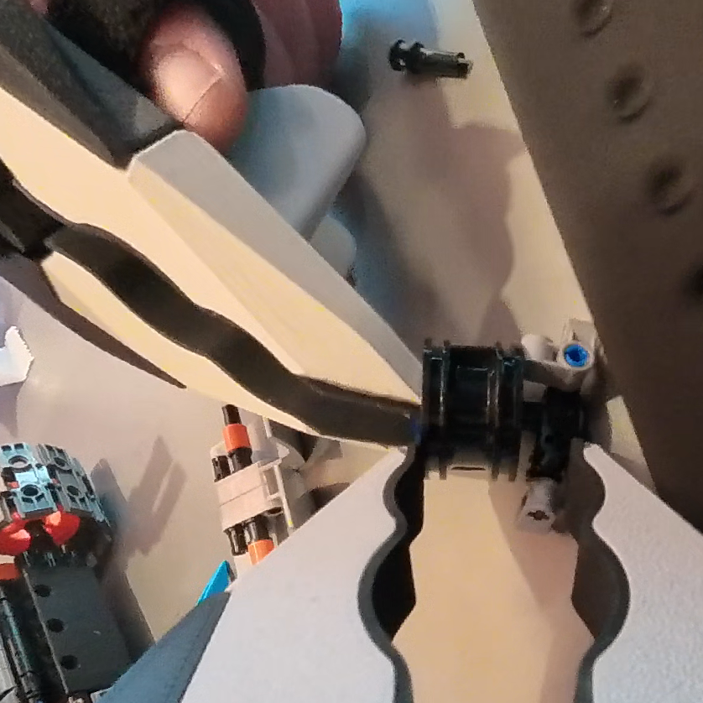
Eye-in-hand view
Q: Given the small black spool at 471,406 and point 7,309, return the one farther from the camera.
A: Point 7,309
Q: whether point 387,515 is farther from the viewer than point 502,440
A: Nope
Q: Depth to point 476,440, please.
A: 5.4 inches
Q: Using depth, how far is point 476,440 from the small black spool at 471,406?
A: 0.3 inches
Q: Distance of point 692,230 from the lens?
A: 4.8 inches
